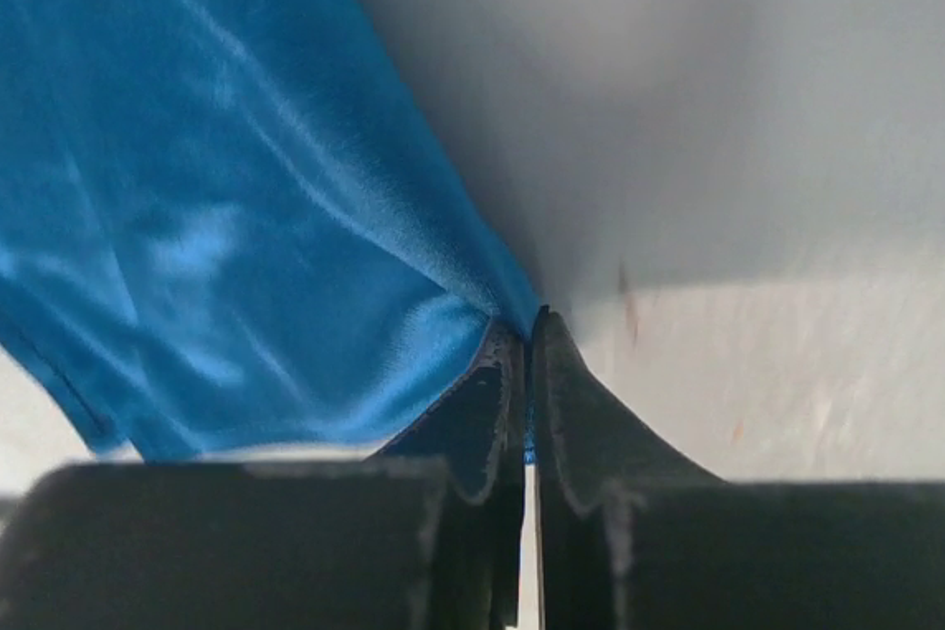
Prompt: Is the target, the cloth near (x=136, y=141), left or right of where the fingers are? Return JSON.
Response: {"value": "left"}

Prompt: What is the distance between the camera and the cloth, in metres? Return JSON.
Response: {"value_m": 0.17}

